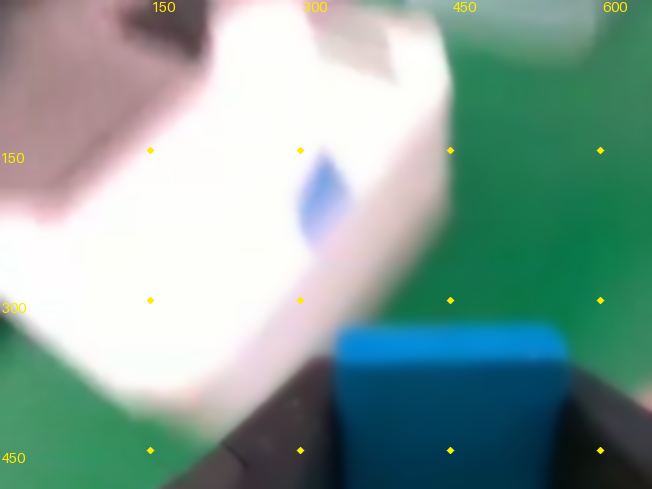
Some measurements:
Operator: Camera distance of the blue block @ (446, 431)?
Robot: Approximately 8.7 centimetres.
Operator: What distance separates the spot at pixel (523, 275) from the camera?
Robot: It's 30.5 centimetres away.
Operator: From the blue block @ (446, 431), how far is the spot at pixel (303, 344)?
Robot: I'd say 20.3 centimetres.
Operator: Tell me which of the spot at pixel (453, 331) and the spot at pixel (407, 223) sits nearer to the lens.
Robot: The spot at pixel (453, 331) sits closer.
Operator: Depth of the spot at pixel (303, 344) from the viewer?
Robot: Looks like 28.8 centimetres.
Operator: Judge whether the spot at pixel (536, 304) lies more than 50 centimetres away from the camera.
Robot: no
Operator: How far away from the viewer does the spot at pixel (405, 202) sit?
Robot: 30.2 centimetres, roughly.
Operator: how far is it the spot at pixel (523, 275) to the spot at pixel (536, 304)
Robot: Approximately 1.6 centimetres.
